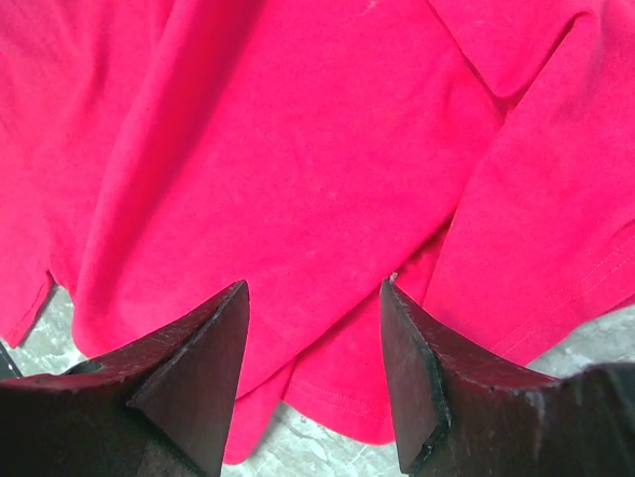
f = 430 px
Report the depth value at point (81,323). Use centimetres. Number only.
31.2

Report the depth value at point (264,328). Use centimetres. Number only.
26.6

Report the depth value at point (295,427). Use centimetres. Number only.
28.5

